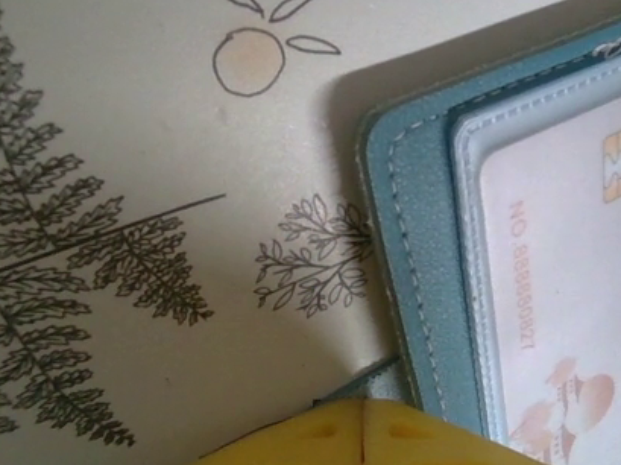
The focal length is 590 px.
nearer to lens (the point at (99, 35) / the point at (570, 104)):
the point at (99, 35)
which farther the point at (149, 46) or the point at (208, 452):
the point at (208, 452)
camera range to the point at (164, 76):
6.5 cm
